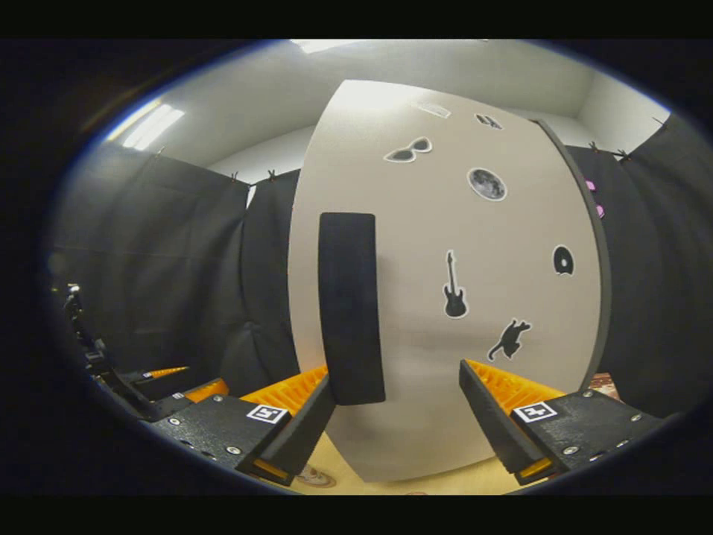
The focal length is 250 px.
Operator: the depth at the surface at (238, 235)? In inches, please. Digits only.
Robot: 37.0
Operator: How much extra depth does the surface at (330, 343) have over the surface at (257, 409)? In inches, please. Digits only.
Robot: 1.9
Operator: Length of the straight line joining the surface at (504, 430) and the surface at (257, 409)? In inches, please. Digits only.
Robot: 3.7
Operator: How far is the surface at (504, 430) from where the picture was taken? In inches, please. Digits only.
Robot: 2.1
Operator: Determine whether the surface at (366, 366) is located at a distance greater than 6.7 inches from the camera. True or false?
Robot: false
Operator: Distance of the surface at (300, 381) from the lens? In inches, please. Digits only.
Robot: 4.5
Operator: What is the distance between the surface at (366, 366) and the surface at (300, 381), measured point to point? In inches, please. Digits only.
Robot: 1.5
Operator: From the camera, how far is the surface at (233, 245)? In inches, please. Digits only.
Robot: 36.0
